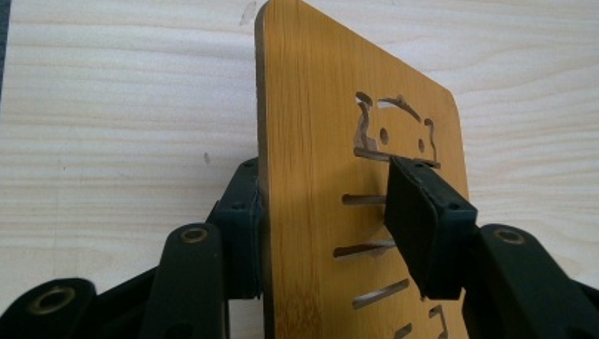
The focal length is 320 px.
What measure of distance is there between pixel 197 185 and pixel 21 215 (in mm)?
75

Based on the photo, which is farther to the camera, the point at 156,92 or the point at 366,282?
the point at 156,92

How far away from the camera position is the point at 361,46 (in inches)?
4.51

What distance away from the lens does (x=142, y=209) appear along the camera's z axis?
150mm

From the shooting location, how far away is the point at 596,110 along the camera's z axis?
201 mm

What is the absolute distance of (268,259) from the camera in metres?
0.077

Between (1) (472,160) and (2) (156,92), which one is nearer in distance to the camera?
(2) (156,92)

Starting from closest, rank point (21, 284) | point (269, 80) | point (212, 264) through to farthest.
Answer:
point (212, 264) → point (269, 80) → point (21, 284)

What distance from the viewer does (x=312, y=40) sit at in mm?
93

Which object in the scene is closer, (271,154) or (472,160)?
(271,154)

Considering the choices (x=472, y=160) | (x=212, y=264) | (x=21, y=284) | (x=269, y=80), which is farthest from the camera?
(x=472, y=160)

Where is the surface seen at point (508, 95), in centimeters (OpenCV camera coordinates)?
(12.6, -4.5, 19.2)

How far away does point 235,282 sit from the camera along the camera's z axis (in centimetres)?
7.6

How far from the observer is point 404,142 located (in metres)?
0.133

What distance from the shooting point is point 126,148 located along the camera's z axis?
0.152m

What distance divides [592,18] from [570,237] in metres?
0.148

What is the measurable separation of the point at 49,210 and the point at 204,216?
0.221 ft

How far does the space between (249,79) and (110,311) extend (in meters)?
0.129

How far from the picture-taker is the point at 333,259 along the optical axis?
89 millimetres

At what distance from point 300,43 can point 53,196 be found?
132 millimetres

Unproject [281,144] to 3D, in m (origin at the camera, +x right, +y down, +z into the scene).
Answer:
(-0.005, -0.006, 0.083)

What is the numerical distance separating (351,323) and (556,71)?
213mm

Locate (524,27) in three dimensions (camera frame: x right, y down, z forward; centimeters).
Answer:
(14.3, -9.1, 20.1)
